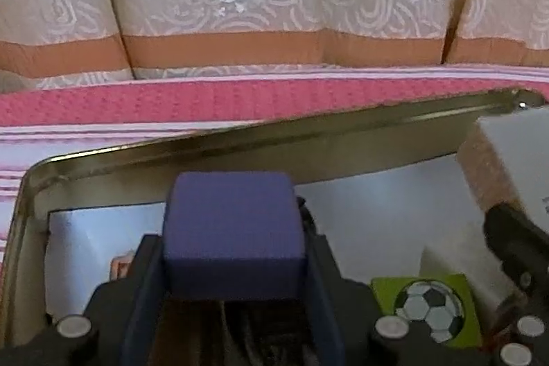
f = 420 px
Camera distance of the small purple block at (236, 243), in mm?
Roughly 109 millimetres.
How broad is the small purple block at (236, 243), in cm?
Maybe 3.8 centimetres.
